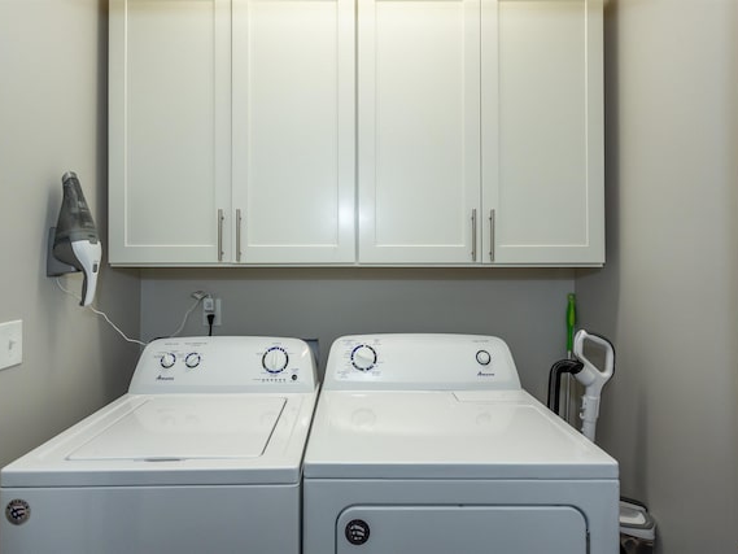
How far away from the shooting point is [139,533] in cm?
85

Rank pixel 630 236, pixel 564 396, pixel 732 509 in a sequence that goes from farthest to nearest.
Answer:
pixel 564 396
pixel 630 236
pixel 732 509

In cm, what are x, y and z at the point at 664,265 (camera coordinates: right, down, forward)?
(90, -4, 130)

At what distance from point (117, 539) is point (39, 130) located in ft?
3.53

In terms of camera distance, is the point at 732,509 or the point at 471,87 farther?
the point at 471,87

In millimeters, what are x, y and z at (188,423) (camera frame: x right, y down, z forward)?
(-490, 398, 1140)

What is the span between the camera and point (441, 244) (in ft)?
4.93

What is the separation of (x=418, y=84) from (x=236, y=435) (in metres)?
1.25

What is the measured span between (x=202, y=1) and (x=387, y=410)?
1.50 metres

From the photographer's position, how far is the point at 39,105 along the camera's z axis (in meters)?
1.17

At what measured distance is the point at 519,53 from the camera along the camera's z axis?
1489 mm

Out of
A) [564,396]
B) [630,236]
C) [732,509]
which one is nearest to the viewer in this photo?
[732,509]

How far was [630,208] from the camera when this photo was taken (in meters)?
1.46

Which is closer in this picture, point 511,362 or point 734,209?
point 734,209

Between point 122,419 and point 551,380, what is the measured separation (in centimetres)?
139

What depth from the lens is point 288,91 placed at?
1.47 meters

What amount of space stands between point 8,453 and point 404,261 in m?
1.24

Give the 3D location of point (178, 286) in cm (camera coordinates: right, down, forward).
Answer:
(-83, 4, 183)

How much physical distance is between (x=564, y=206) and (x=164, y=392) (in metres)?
1.52

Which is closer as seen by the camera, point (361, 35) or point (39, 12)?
point (39, 12)

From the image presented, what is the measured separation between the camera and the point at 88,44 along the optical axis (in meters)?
1.41

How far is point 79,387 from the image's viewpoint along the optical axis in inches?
54.1

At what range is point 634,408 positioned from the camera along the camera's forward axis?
57.0 inches
